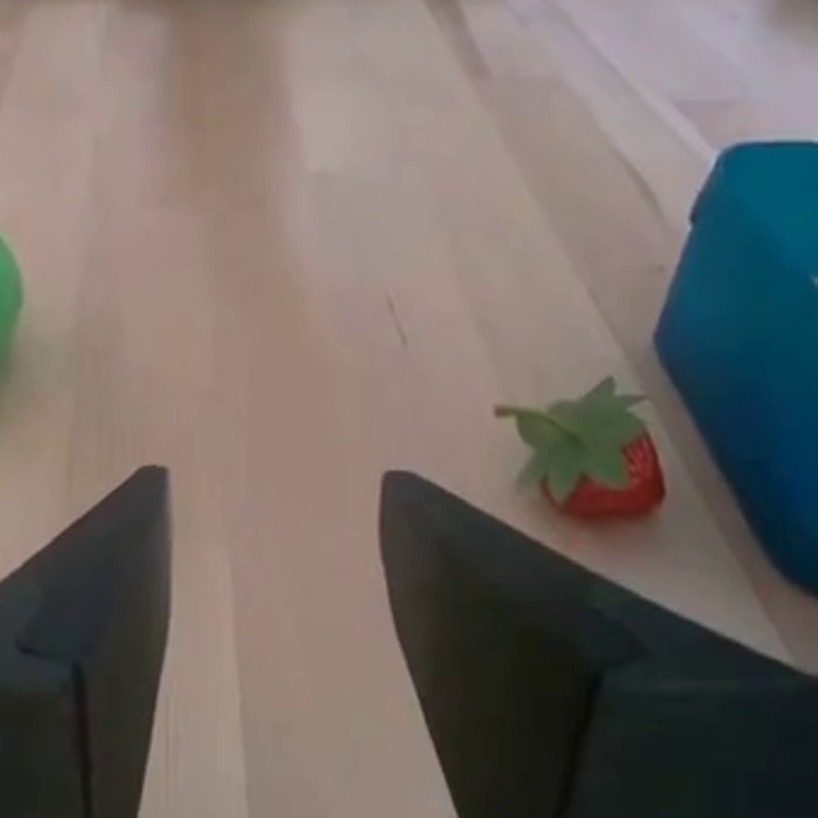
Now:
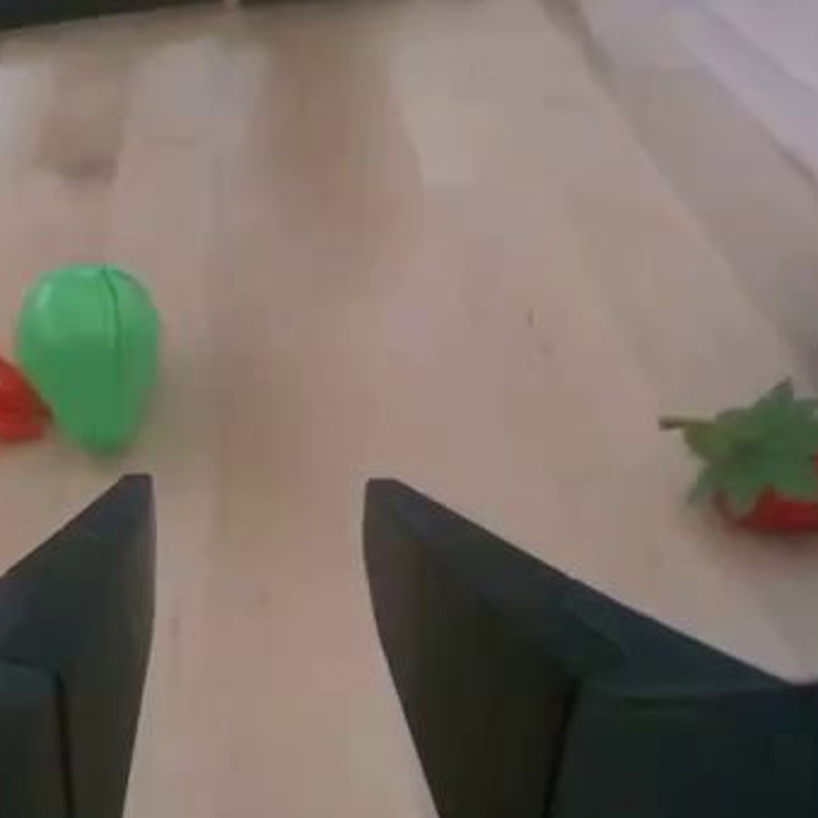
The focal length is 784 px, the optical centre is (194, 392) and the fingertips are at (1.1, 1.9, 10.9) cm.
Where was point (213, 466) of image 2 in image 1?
[67, 436]
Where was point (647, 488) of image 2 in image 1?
[482, 471]
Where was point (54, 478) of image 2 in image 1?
out of view
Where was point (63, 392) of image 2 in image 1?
out of view
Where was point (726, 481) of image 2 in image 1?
[549, 467]
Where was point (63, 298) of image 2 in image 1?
out of view
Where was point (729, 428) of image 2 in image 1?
[557, 418]
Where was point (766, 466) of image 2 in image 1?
[584, 455]
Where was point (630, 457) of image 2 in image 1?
[468, 443]
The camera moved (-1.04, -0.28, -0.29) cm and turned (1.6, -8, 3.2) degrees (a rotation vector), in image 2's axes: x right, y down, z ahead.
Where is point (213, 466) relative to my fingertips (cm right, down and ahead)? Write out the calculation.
Same point in image 1: (67, 436)
Lens distortion: small
With the camera's turn undone = (67, 436) rotated by (-1.6, 8, -3.2) degrees = (181, 461)
Parallax in x = 181 - 213 = -32 px
Pixels from centre = 181 - 194 = -13 px
Depth = (focal length * move right - pixels from centre * move ahead) / parallax = (784 * (-1.04) - (-13) * (-0.29)) / (-32) = (-815.36 - 3.77) / (-32) = -819.13 / (-32) = 25.6 cm
Right of the camera = (x - centre x) * depth / focal length = (213 - 194) * 25.6 / 784 = 0.6 cm
Down from the camera = (y - centre y) * depth / focal length = (466 - 392) * 25.6 / 784 = 2.4 cm
From the fingertips = (right, down, depth) - fingertips = (0.6, 2.4, 25.6) - (1.1, 1.9, 10.9) = (-0.5, 0.5, 14.7) cm
Between the fingers? no
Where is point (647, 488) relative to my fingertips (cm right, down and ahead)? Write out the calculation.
Same point in image 1: (482, 471)
Lens distortion: small, but the point shifts too little to triangulate reliably
Depth by eye ~ 22.9 cm
Right of the camera ~ 13.4 cm
Down from the camera ~ 2.8 cm
From the fingertips = (right, down, depth) - fingertips = (13.4, 2.8, 22.9) - (1.1, 1.9, 10.9) = (12.3, 0.9, 12.0) cm
Between the fingers? no
